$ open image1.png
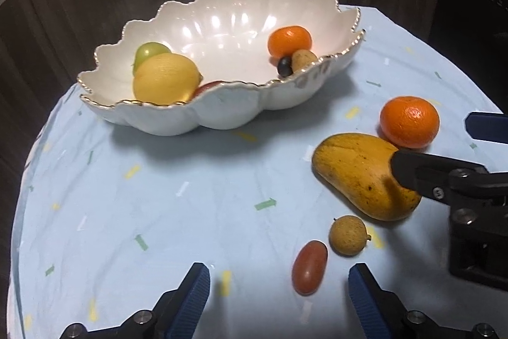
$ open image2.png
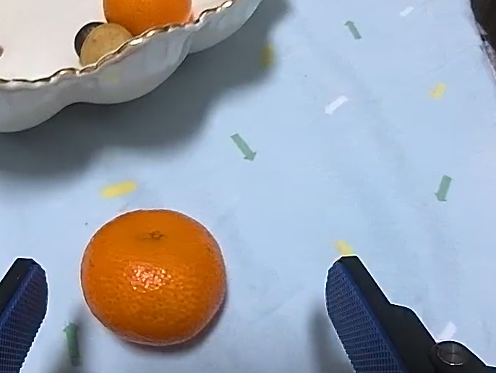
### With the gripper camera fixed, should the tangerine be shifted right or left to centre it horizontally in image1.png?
left

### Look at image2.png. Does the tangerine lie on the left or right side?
left

